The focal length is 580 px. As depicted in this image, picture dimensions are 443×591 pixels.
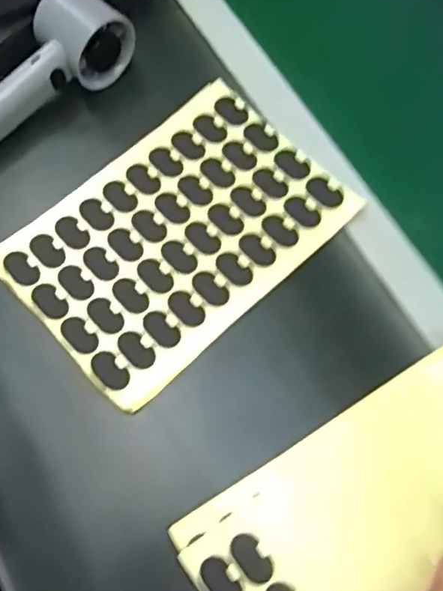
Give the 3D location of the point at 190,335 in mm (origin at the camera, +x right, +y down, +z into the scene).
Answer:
(-22, 27, 383)

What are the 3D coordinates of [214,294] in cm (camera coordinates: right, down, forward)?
(-0.6, -0.1, 39.5)

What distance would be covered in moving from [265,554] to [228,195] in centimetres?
24.1

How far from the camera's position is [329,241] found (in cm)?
41.2

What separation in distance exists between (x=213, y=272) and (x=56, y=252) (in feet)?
0.365

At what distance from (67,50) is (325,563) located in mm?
383

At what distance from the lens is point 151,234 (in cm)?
41.0

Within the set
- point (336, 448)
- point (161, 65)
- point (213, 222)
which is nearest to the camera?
point (336, 448)

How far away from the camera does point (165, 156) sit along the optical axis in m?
0.433

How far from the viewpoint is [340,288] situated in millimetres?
404

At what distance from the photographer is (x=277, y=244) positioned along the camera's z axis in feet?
1.345

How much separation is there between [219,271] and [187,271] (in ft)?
0.071

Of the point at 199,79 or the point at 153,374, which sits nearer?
the point at 153,374

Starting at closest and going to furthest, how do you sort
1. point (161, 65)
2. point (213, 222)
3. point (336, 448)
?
point (336, 448) < point (213, 222) < point (161, 65)

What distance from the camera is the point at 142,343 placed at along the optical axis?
1.245 feet

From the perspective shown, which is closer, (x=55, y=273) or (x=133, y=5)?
(x=55, y=273)

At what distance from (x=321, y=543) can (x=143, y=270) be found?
20.7cm

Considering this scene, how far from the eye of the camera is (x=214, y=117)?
444 mm

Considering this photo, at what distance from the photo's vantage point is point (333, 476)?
35.7 centimetres

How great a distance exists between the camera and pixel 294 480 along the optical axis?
1.163 feet

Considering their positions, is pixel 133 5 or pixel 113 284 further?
pixel 133 5

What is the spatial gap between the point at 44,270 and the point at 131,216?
0.073m

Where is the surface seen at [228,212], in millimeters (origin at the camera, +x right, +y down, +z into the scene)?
(5, -60, 417)
